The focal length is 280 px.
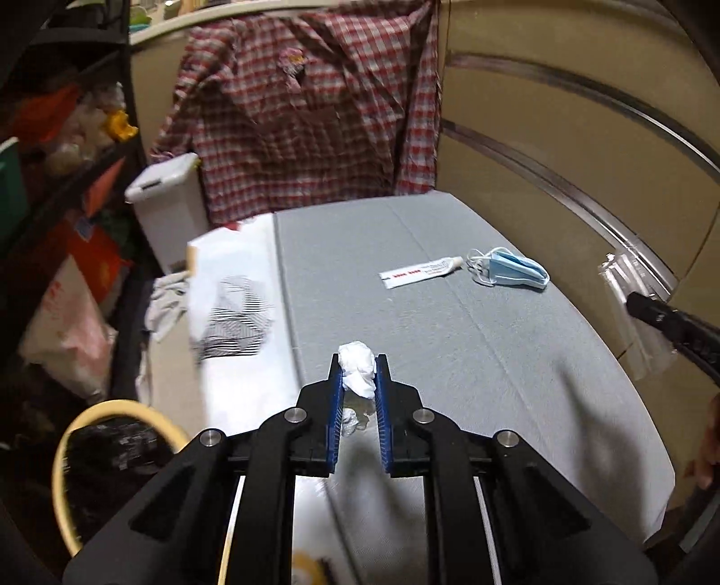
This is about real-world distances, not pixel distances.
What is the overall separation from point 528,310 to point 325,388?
1.070 ft

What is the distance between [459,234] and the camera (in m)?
0.432

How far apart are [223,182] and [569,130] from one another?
3.099 feet

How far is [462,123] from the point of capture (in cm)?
48.6

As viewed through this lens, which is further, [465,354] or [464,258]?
[464,258]

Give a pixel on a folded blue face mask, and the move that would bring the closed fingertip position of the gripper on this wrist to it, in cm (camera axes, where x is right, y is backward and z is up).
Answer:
(517, 269), offset (21.3, -20.4, 6.6)

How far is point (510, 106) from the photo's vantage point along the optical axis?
0.352 meters

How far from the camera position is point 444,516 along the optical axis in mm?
39

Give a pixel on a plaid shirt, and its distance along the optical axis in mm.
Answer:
[306, 112], 687 mm

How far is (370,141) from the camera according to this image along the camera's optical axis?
0.635 m

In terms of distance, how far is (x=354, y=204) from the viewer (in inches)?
18.86

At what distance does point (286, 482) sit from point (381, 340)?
234 mm

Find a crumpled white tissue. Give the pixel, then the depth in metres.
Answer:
(357, 373), 0.114 metres

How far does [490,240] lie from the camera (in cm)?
42.8

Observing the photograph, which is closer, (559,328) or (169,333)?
(559,328)

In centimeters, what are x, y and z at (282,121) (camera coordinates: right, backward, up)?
(-24.2, -71.8, 53.3)

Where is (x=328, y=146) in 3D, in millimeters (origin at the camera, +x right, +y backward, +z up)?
(-100, -778, 456)

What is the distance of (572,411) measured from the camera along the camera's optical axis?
21.5 centimetres

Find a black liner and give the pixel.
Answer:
[104,450]

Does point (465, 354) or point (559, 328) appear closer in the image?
point (465, 354)

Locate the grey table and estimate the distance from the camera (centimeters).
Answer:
[450, 338], 28.6 centimeters

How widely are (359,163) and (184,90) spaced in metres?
0.610
